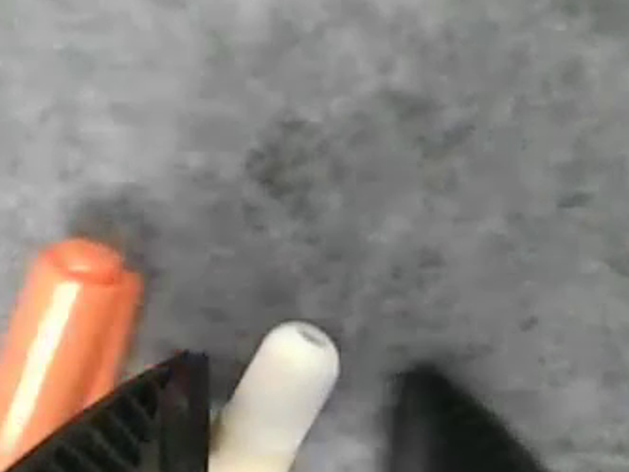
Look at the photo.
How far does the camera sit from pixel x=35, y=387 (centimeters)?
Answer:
Roughly 11.0 cm
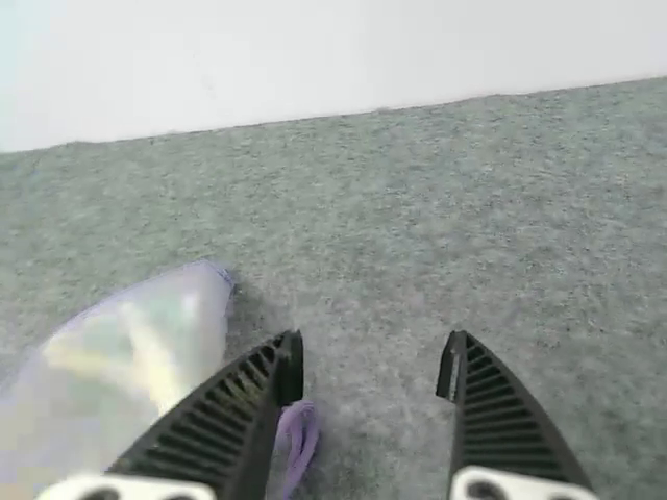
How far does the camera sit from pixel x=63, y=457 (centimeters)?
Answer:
Roughly 24.9 cm
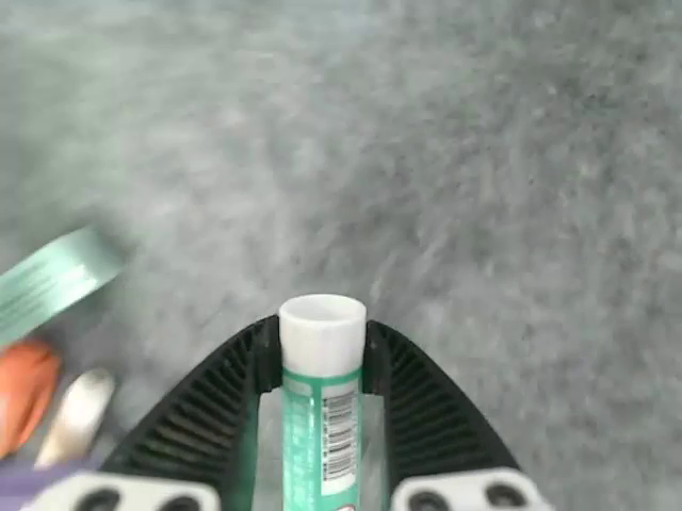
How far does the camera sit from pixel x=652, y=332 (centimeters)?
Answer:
Roughly 14.3 cm
